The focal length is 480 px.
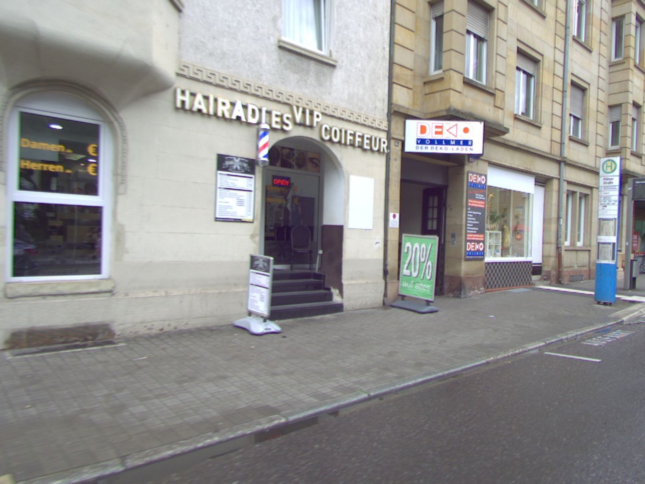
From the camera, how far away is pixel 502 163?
13.2 meters

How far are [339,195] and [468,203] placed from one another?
420cm

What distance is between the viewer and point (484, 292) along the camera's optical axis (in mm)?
12479

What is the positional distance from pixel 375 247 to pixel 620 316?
5.38 m

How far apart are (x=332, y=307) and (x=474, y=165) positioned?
5.73 m

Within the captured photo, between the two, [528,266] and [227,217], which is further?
[528,266]

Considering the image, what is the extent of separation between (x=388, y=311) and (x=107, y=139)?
572 centimetres

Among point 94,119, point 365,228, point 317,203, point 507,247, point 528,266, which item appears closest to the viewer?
point 94,119

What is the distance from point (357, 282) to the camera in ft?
31.0

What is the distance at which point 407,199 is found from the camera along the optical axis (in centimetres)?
1336

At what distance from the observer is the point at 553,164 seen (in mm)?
15004

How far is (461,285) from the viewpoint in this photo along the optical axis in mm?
11953

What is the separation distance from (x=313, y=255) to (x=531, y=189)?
801 centimetres

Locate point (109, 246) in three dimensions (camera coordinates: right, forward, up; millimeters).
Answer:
(-2912, 6643, -58)

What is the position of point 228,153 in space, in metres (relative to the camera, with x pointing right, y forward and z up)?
(-1.46, 7.53, 1.34)

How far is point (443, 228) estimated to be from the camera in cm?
1232

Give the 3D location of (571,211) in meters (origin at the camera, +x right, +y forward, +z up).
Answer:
(8.86, 16.79, 1.05)

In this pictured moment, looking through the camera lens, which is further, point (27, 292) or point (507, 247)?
point (507, 247)

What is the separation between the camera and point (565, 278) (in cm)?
1555

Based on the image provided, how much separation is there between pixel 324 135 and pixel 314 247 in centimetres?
333

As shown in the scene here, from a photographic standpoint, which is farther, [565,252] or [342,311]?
[565,252]

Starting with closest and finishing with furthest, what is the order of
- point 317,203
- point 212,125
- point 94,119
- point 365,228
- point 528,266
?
point 94,119, point 212,125, point 365,228, point 317,203, point 528,266

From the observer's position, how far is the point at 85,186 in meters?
6.48
